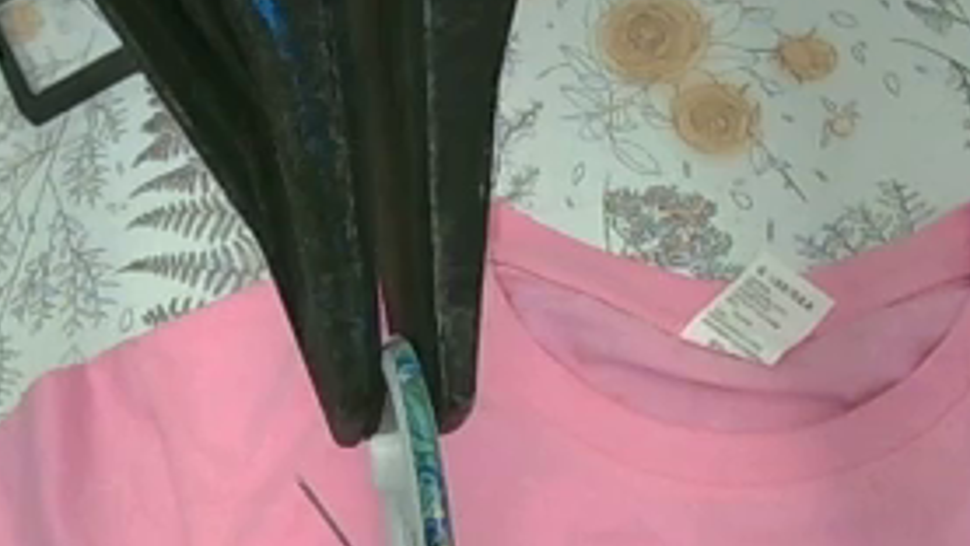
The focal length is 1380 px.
Find the distance between the white label at pixel (768, 313) and the camera. I need it in metres. No need to be exact. -> 0.45 m
Would you mind estimating how wide the white label at pixel (768, 313) is? I need it in metres. No need to be exact. -> 0.04 m
